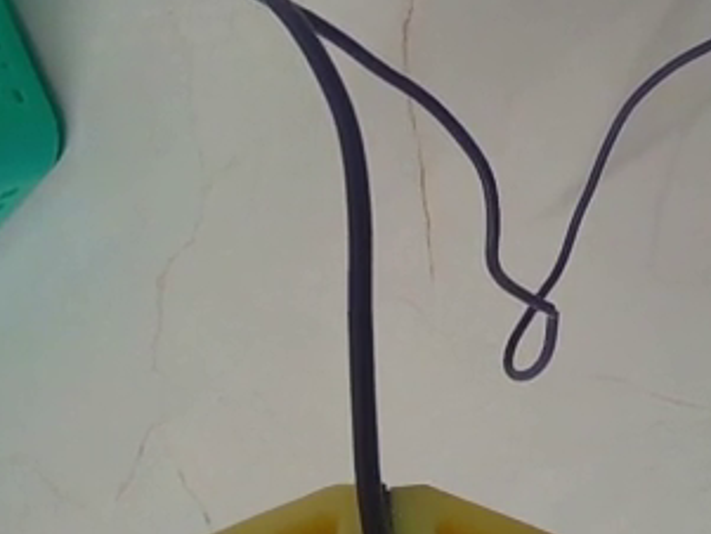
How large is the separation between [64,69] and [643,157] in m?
0.199

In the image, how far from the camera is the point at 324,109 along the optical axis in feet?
0.802

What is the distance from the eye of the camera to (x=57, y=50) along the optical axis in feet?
1.013

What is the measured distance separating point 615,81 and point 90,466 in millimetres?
232

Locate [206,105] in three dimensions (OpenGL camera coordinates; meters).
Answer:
(-0.044, 0.048, -0.271)

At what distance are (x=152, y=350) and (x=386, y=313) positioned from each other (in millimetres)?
96

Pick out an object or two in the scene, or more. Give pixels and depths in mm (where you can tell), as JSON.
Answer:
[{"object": "dark wire", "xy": [357, 223]}, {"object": "table", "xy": [100, 341], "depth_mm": 320}]

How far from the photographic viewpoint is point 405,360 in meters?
0.242

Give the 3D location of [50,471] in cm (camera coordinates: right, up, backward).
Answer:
(-11.2, -7.5, -35.0)

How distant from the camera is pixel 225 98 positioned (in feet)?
0.872

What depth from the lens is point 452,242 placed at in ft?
0.746

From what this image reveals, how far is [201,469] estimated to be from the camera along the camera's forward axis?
0.979 feet

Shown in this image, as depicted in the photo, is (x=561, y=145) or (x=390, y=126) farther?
(x=390, y=126)

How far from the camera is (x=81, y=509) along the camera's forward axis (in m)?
0.342

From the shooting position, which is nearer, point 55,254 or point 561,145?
point 561,145

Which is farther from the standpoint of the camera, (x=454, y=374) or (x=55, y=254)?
(x=55, y=254)

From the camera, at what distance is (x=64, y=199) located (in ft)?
1.048

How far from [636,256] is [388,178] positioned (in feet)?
0.220
